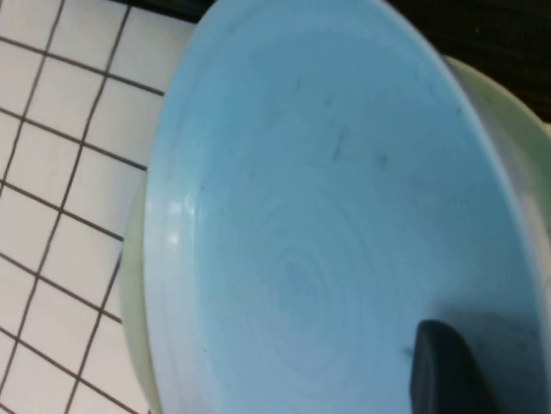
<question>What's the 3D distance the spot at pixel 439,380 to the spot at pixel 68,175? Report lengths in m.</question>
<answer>About 0.314 m</answer>
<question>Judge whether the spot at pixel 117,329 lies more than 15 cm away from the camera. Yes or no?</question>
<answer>Yes</answer>
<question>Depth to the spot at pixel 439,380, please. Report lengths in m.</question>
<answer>About 0.086 m</answer>
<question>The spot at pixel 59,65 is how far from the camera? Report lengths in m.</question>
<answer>About 0.354 m</answer>
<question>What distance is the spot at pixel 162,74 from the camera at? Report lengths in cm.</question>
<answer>About 32.2 cm</answer>
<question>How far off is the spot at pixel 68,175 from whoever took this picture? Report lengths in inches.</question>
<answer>About 13.8 in</answer>
